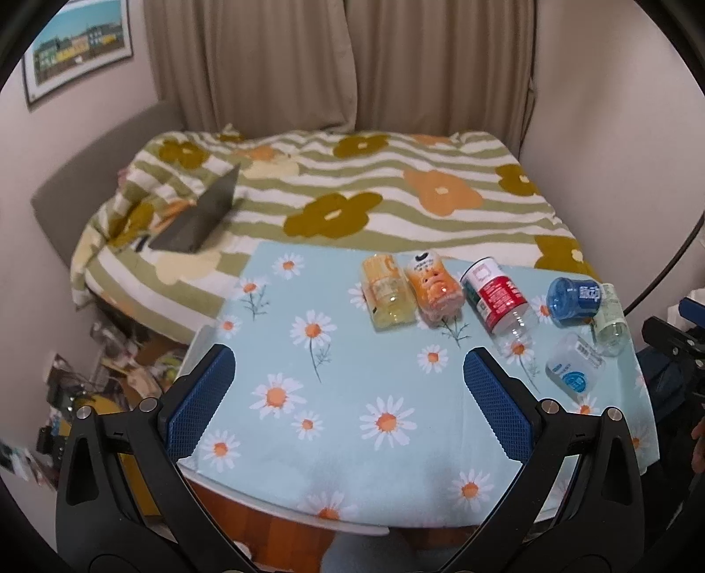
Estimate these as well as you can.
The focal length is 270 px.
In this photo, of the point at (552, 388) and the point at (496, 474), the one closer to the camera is the point at (496, 474).
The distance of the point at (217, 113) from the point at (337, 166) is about 100.2 centimetres.
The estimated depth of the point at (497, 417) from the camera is 7.7 centimetres.
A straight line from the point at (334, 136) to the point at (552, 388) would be 135.8 centimetres long.
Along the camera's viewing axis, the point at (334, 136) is 127.1 centimetres out.
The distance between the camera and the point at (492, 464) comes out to 21.6 centimetres.
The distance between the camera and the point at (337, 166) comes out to 106.6 centimetres.
